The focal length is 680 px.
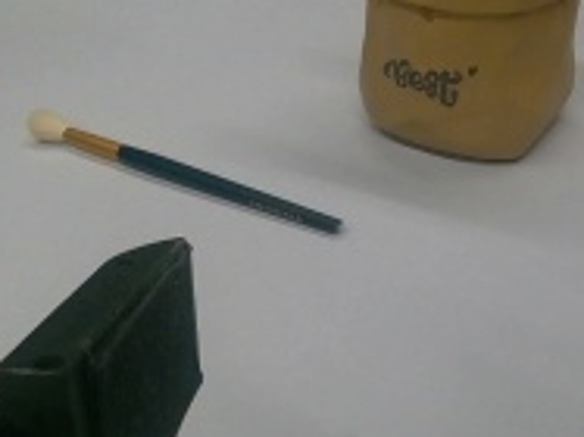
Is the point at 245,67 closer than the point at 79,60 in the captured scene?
Yes

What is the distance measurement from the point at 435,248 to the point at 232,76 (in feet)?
0.542

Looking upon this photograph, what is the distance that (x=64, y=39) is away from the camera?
1.356ft

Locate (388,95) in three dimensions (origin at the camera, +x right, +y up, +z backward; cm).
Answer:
(3.8, 4.7, -26.0)

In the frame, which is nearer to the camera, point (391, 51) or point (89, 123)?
point (391, 51)

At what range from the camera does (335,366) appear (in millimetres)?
192

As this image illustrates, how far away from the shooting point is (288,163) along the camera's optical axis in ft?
0.911

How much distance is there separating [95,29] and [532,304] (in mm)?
320

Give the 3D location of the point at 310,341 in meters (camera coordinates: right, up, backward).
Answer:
(0.006, -0.037, -0.201)

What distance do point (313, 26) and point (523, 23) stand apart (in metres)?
0.181

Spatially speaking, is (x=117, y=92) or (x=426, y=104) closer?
(x=426, y=104)

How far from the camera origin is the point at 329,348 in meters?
0.198

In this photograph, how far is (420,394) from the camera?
18.0 centimetres

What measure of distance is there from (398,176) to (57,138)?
0.152 meters

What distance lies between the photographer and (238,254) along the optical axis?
0.781ft

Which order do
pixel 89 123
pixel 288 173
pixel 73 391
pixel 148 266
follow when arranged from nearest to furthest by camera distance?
pixel 73 391 < pixel 148 266 < pixel 288 173 < pixel 89 123

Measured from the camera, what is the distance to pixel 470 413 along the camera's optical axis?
0.172 meters

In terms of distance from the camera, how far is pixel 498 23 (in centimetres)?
21.9

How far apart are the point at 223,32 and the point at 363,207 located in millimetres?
185

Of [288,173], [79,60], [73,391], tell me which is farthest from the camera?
[79,60]

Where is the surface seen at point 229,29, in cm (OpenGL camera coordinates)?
(-3.4, 10.6, -39.5)

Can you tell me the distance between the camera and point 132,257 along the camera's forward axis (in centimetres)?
9.2

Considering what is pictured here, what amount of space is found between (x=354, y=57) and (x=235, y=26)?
0.279ft
